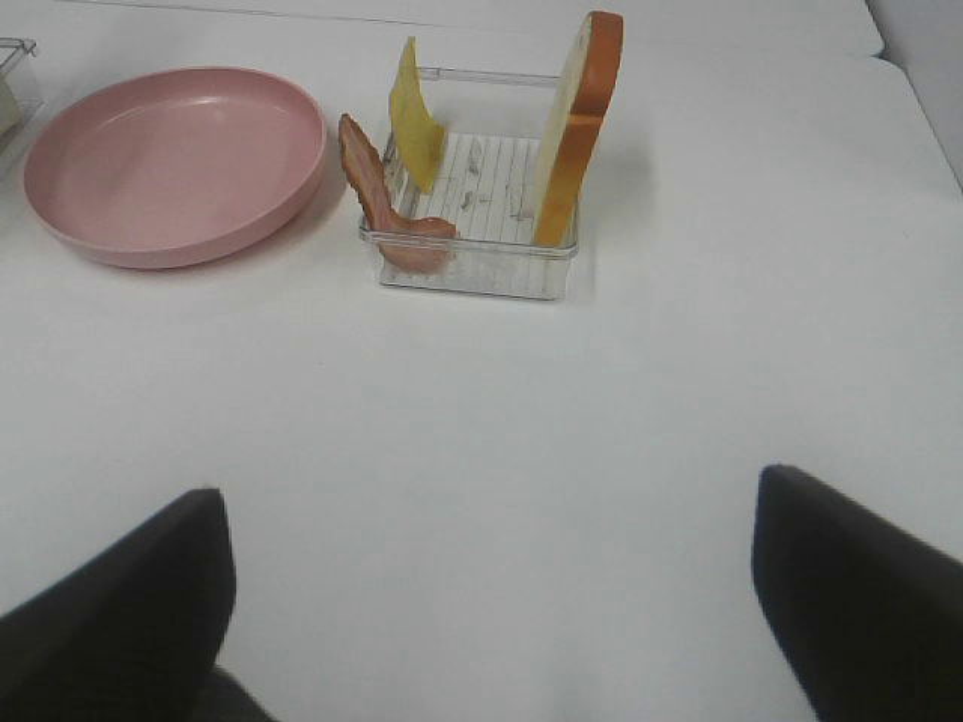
> whats the distance gripper tips -> the bacon
Give it in mm. A rough figure will do. Don't use digits.
three hundred sixty-one millimetres
